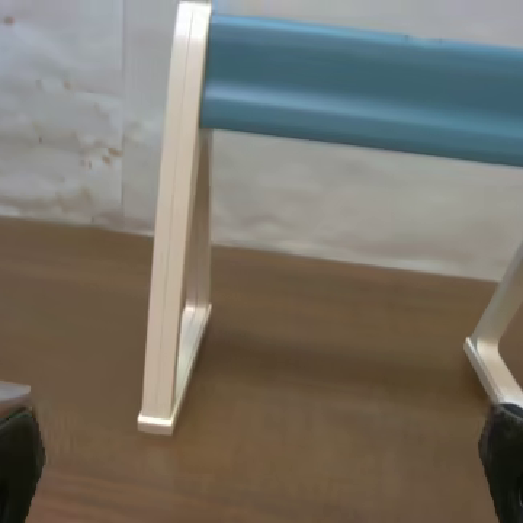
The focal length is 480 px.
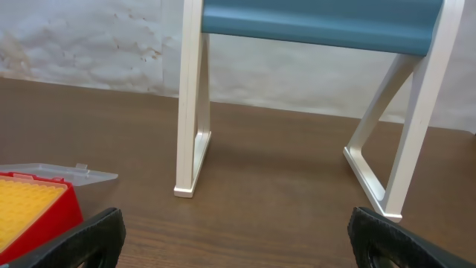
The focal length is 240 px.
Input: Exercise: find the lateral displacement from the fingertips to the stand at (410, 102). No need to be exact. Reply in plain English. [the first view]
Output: Measured sideways from the fingers, the position of the stand at (410, 102) is 0.09 m to the right.
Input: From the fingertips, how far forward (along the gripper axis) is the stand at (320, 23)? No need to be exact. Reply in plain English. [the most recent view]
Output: Along the tool axis, the stand at (320, 23) sits beyond the tool tip by 0.23 m.
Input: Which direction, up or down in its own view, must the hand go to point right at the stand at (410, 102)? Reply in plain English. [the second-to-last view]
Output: In the gripper's camera frame, the direction toward the stand at (410, 102) is up.
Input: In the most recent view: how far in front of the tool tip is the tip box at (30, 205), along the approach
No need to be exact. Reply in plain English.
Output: Counting only the direction the gripper points, the tip box at (30, 205) is ahead of the jaw tips by 0.10 m.
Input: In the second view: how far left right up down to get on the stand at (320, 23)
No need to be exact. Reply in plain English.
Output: Lining the jaws up with the stand at (320, 23) requires a translation of 0.09 m to the right and 0.06 m up.
